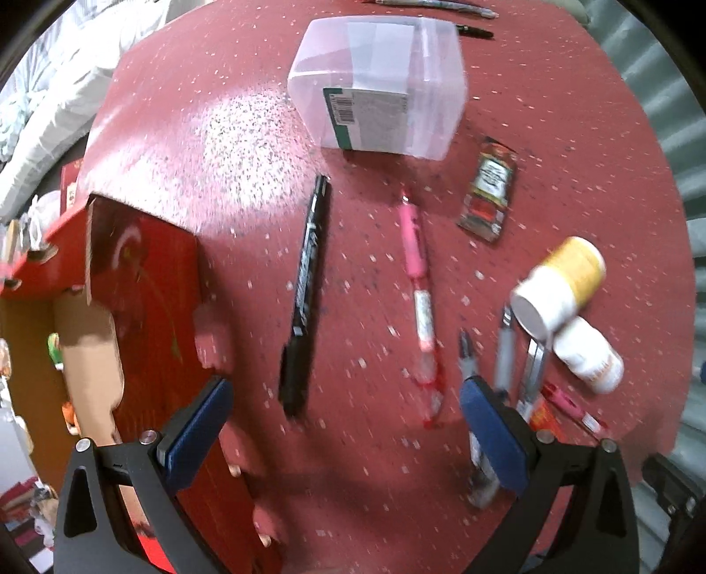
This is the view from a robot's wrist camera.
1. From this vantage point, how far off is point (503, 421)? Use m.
0.073
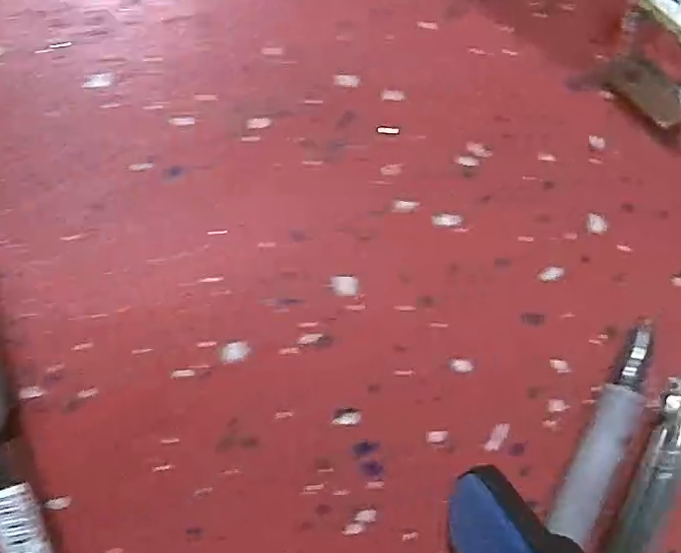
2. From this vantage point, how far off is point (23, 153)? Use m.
0.102
